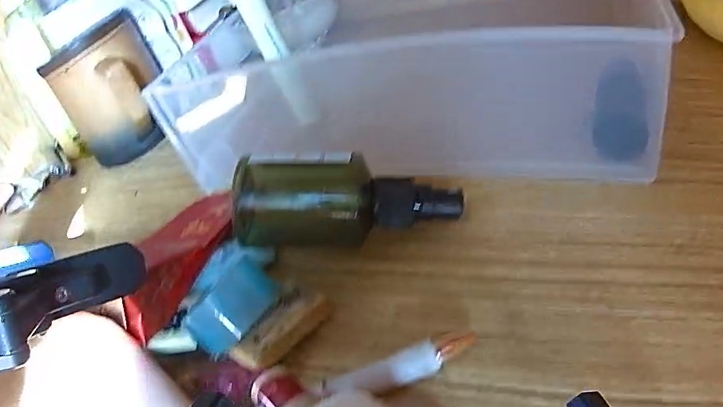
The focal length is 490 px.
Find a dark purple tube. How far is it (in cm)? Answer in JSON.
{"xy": [617, 117], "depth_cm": 17.7}
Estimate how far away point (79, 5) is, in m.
0.32
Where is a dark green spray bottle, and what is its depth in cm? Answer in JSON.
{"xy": [318, 201], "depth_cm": 19.0}
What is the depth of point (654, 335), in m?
0.15
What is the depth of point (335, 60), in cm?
19.3
